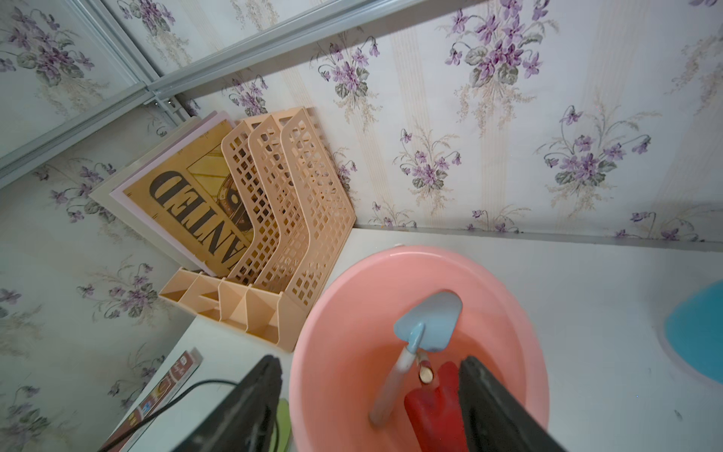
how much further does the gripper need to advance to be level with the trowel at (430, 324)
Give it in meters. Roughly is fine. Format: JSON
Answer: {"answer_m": 0.17}
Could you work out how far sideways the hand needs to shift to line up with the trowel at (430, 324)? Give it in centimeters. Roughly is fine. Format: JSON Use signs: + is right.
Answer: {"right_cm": 8}
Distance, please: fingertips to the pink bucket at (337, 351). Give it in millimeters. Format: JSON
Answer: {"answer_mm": 209}
